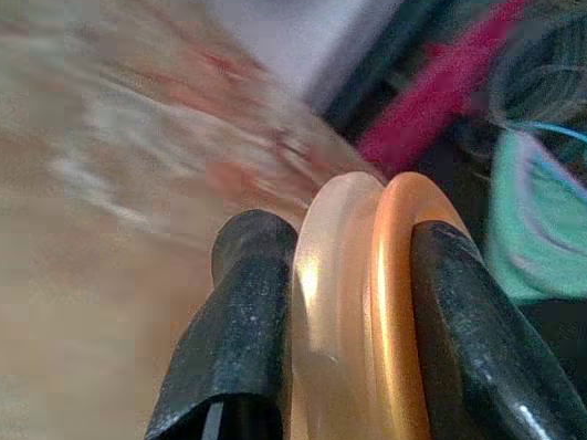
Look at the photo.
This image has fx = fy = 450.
Question: Assess if the spot at pixel (390, 379) is at a larger distance from the camera than the spot at pixel (312, 153).
[A] Yes
[B] No
Answer: B

Question: camera to the spot at pixel (222, 287) distance pls
[A] 4.1 inches
[B] 2.8 inches
Answer: B

Question: The spot at pixel (333, 191) and the spot at pixel (379, 407): which is further from the camera?
[A] the spot at pixel (333, 191)
[B] the spot at pixel (379, 407)
Answer: A

